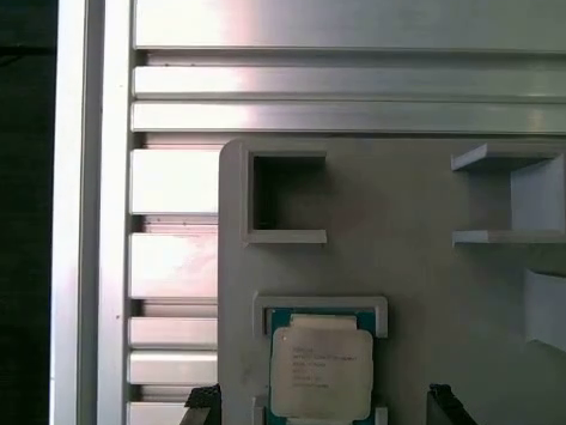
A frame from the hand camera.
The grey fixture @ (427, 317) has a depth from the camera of 21.6 cm.
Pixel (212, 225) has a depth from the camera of 22.8 cm.
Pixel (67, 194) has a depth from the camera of 22.8 cm.
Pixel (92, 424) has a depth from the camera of 22.6 cm.
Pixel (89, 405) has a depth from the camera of 22.6 cm.
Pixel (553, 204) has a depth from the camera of 18.2 cm.
